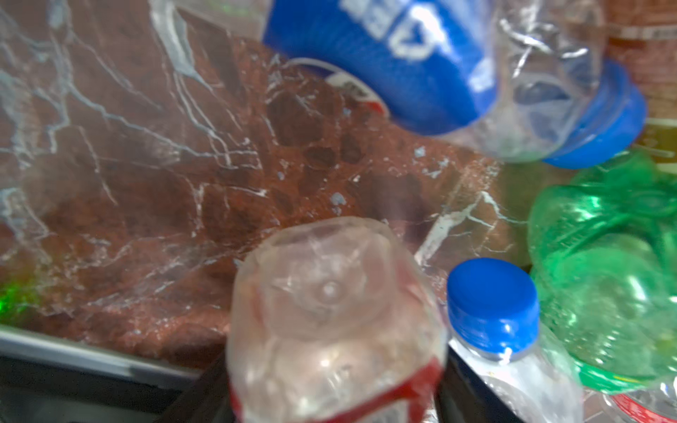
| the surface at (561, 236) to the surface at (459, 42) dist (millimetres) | 96 |
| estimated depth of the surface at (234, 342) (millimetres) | 68 |
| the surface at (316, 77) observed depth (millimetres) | 78 |
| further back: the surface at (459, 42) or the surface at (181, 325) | surface at (181, 325) |
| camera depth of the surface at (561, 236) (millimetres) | 94 |
